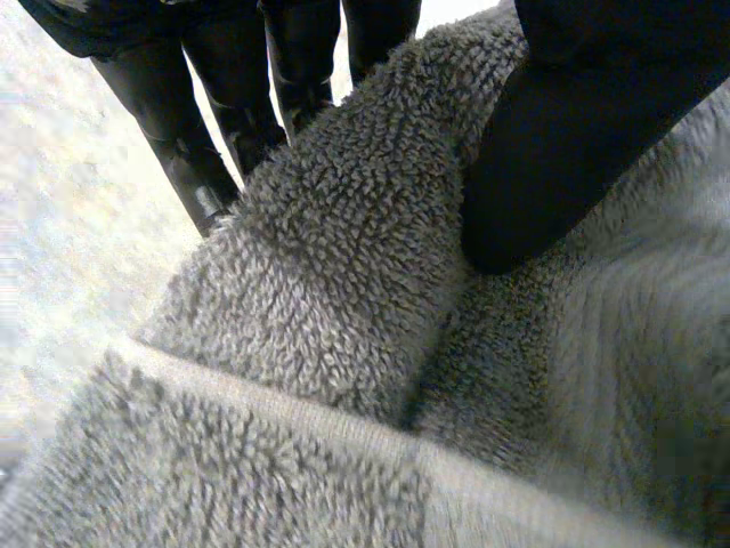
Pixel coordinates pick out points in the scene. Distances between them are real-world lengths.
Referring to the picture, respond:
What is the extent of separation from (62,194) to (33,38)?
133 mm

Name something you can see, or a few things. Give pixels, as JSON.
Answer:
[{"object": "towel", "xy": [343, 344]}]

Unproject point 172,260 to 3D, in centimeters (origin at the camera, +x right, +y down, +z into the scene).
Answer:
(-20.1, -1.8, 46.4)

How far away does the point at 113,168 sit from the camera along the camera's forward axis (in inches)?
16.84

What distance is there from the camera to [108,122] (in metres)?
0.420

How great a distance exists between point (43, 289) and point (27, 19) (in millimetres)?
236

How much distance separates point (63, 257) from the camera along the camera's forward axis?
423 mm

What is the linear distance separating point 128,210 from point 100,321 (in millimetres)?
115

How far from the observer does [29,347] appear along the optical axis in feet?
1.390

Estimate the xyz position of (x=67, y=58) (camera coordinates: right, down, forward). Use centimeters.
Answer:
(-26.7, -19.6, 39.8)

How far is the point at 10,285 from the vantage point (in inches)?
16.10

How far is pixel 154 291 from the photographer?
1.519 ft

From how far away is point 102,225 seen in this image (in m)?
0.432

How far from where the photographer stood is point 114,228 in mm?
437

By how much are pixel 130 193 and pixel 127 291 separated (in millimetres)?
99
